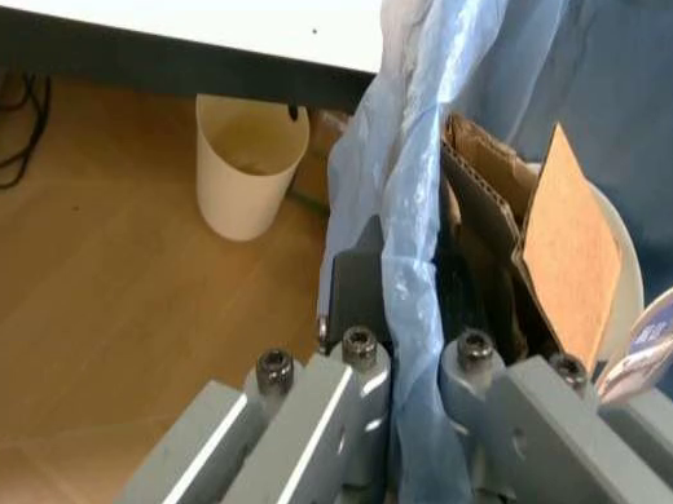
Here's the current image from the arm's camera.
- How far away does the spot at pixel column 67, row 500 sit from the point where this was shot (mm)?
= 732
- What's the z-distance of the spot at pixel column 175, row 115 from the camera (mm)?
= 1056
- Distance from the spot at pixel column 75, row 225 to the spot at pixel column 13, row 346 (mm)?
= 205
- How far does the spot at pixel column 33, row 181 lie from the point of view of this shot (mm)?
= 889
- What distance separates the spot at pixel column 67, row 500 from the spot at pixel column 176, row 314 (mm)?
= 298
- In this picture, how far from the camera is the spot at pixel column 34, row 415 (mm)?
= 760
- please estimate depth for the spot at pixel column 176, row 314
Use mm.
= 900
